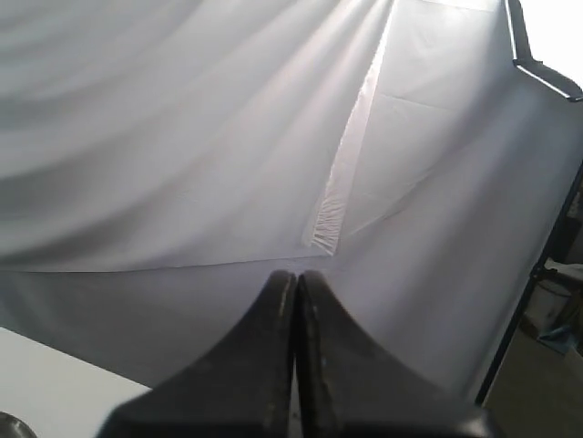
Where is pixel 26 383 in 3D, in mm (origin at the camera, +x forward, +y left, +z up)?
(847, 494, -343)

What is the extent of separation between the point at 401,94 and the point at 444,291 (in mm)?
537

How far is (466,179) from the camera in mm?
1135

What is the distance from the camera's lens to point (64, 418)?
80.0cm

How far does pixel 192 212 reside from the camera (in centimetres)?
128.1

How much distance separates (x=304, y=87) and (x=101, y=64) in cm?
55.2

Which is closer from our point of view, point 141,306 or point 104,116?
point 104,116

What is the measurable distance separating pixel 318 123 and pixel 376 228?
0.325 meters

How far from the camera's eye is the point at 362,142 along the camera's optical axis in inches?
45.25

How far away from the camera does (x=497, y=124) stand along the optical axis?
3.565 ft

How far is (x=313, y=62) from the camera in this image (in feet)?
3.609

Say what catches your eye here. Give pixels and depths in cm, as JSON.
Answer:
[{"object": "dark stand", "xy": [538, 273], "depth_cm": 112.0}]

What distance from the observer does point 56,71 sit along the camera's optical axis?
4.045 ft

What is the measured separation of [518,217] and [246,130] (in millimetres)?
724

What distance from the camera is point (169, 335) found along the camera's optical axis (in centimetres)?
142.8

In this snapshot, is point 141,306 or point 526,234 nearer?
point 526,234

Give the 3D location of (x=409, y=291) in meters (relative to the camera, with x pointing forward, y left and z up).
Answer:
(1.240, -0.326, -0.251)

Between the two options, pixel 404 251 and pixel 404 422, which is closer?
pixel 404 422
